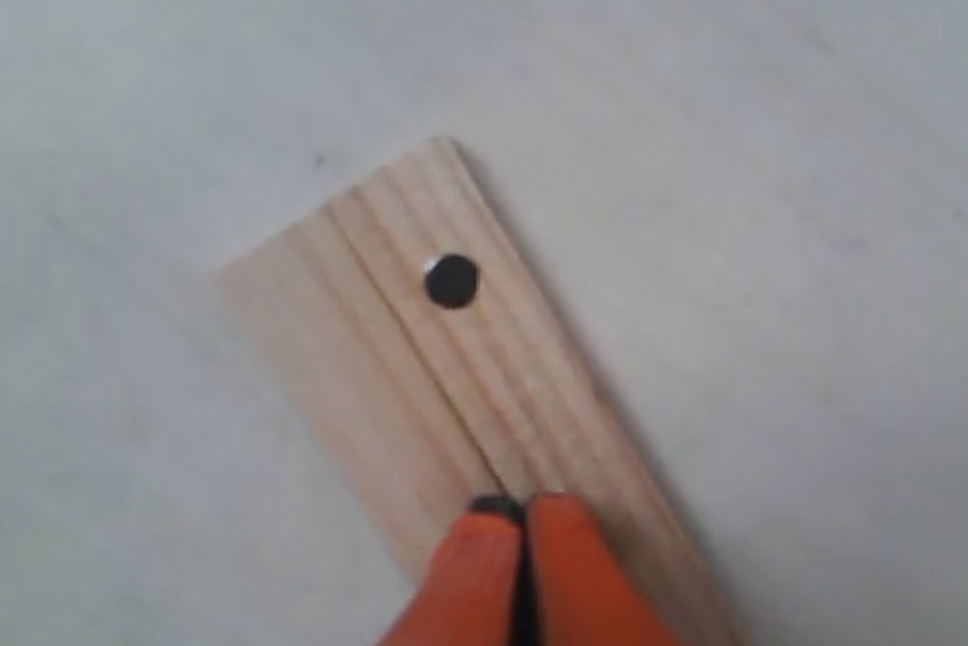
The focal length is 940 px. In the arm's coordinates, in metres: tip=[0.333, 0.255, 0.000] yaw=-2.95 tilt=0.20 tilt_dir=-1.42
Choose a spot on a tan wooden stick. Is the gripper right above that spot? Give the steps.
Tan wooden stick: at (479, 393)
Going straight down, the gripper lands at: (524, 525)
Error right in the image ~ -0.007 m
Error up in the image ~ 0.019 m
Image right, in the arm's axes = (cos(yaw), sin(yaw)) = (cos(-2.95), sin(-2.95)) = (-0.982, -0.190)
Image up, in the arm's axes = (-sin(yaw), cos(yaw)) = (0.190, -0.982)
Move = error right * image right + error up * image up = -0.007 * (-0.982, -0.190) + 0.019 * (0.190, -0.982) = (0.010, -0.017) m
New position = tip + move = (0.333, 0.255) + (0.010, -0.017) = (0.343, 0.238) m
Distance to move = sqrt(0.010**2 + (-0.017)**2) = 0.01972 m
Lined up (within 0.02 m)? 0.01972 < 0.02, so yes
